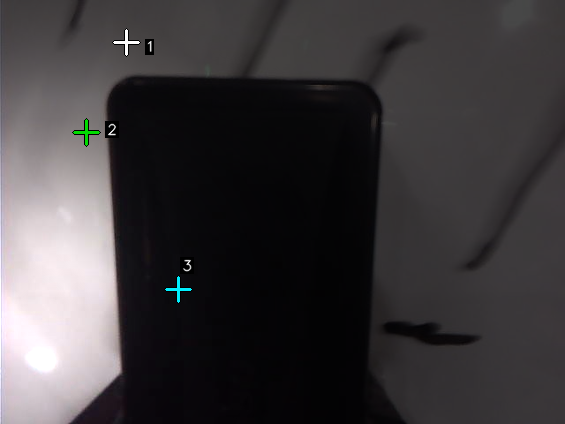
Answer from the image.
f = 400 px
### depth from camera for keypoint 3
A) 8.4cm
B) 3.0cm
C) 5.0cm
A

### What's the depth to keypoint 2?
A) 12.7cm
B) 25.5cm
A

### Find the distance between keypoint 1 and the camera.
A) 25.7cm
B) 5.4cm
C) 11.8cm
C

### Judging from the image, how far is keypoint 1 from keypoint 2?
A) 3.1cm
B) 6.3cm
A

